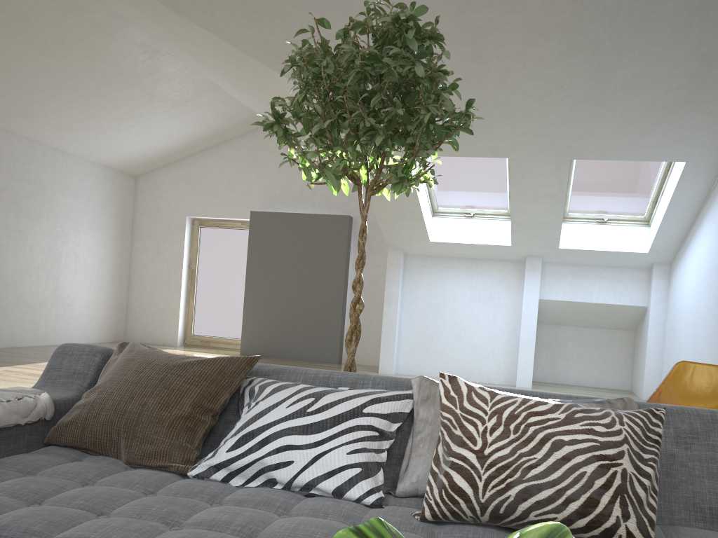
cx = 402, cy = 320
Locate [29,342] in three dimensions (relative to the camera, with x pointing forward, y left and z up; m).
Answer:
(8.50, 5.09, -0.31)

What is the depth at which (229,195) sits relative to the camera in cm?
1007

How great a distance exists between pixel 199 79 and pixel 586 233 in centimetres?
531

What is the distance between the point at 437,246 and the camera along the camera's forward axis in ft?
27.0

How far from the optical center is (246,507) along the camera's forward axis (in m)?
1.47

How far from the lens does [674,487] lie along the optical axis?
163 centimetres

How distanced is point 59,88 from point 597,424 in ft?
26.2

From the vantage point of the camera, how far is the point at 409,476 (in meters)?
1.61

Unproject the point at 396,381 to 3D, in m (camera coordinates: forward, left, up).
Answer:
(1.91, 0.02, -0.19)

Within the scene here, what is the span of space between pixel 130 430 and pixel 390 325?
22.2 ft

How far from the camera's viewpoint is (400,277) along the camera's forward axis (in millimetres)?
8440

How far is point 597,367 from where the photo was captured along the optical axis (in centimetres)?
886

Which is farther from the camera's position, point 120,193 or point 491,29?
point 120,193

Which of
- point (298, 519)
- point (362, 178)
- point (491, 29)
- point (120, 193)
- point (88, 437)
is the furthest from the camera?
point (120, 193)

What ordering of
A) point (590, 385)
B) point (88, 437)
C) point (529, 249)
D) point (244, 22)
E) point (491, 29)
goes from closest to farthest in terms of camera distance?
1. point (88, 437)
2. point (491, 29)
3. point (244, 22)
4. point (529, 249)
5. point (590, 385)

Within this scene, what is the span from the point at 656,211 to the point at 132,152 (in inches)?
297

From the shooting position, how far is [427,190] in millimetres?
7595

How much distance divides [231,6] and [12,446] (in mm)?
4255

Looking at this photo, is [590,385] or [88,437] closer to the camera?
[88,437]

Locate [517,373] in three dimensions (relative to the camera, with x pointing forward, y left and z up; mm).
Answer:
(8107, -1498, -693)

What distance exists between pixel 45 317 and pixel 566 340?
738 centimetres

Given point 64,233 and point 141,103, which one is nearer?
point 141,103

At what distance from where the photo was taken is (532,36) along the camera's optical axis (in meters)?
4.75
